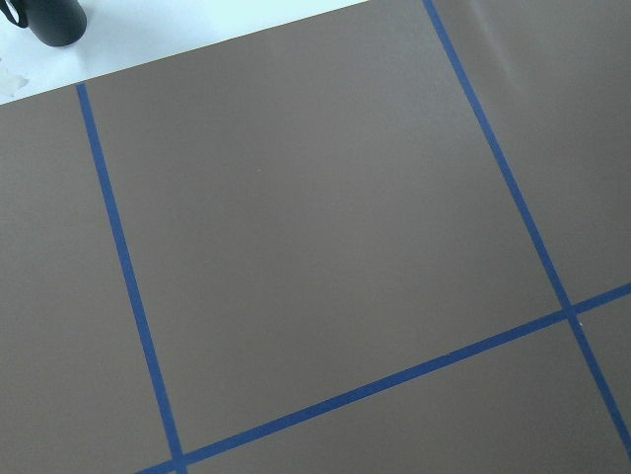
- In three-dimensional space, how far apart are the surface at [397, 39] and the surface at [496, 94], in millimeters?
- About 126 millimeters.
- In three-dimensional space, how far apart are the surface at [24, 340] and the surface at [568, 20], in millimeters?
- About 676 millimeters.
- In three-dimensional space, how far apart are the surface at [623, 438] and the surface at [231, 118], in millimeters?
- About 500 millimeters.
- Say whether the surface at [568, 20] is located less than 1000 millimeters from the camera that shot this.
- Yes.
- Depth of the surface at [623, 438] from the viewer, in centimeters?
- About 43.4 centimeters.
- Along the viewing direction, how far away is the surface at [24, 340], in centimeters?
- About 42.1 centimeters.
